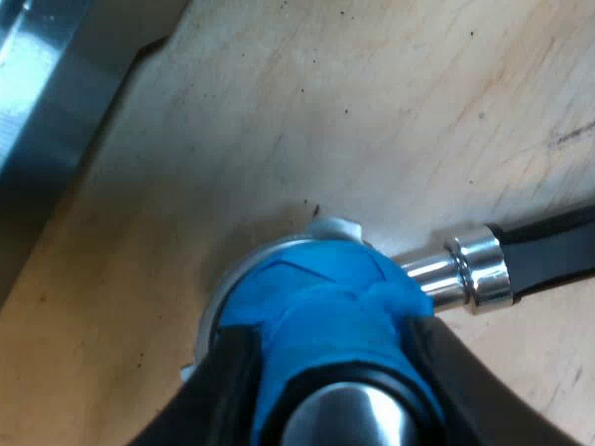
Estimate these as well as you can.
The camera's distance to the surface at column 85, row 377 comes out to 18.7 cm.
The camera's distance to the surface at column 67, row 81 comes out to 14.4 cm.
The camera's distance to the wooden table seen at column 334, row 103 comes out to 19.4 cm.
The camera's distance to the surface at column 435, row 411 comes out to 8.3 cm.
